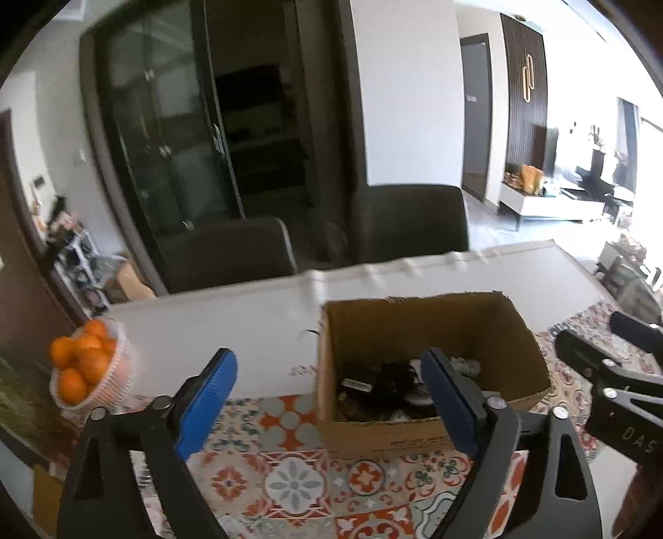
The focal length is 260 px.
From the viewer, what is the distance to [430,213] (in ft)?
2.348

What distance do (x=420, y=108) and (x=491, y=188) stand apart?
1.892m

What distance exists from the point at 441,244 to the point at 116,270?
1793 millimetres

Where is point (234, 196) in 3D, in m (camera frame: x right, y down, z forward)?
(-0.547, -0.496, 1.348)

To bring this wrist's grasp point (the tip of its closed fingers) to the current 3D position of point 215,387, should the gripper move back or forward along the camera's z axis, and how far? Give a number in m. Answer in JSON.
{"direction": "back", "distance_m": 0.043}

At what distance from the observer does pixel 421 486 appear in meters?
0.230

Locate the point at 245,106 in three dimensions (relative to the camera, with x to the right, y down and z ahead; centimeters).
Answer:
(-101.1, -214.0, 245.9)

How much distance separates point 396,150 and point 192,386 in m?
1.403

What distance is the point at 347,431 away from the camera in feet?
0.615

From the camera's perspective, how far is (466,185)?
302.3 cm

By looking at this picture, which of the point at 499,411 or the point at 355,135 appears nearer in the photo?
the point at 499,411

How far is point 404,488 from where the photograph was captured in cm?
23.4

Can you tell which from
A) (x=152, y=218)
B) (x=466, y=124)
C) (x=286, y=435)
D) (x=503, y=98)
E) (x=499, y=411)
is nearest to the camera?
(x=499, y=411)

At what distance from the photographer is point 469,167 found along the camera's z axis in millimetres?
3040

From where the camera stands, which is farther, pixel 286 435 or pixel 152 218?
pixel 152 218

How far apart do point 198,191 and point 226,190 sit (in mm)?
189

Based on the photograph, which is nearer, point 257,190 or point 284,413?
point 284,413

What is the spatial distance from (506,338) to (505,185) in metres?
2.594

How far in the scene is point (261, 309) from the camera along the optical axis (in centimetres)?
52.2

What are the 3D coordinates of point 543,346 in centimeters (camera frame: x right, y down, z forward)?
(41.2, 12.4, 34.8)

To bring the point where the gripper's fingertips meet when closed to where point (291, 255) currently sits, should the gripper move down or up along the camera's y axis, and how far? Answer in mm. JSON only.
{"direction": "up", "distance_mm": 101}

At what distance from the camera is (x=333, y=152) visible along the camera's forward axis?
1375 mm

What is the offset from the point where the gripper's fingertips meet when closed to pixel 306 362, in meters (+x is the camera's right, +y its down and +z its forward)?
(-0.037, 0.100, 0.281)

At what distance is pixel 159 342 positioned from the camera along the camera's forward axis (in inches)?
18.31

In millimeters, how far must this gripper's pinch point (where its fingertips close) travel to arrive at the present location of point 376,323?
187

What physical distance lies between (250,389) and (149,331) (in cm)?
33.0

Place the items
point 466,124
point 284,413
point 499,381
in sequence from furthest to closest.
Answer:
point 466,124, point 284,413, point 499,381
